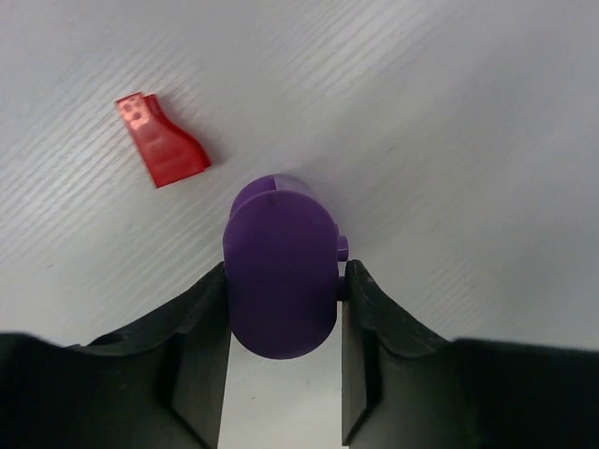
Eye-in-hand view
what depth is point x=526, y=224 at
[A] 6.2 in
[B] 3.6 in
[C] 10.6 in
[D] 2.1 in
[A]
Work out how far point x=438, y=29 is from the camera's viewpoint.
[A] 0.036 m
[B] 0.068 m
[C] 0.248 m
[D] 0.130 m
[D]
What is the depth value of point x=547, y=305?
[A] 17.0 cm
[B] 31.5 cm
[A]
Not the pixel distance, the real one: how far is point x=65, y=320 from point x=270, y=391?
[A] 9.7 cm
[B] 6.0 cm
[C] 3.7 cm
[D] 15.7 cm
[A]
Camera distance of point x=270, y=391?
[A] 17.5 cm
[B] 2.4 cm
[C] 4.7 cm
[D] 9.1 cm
[A]
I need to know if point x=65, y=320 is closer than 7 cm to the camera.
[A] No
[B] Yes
[A]
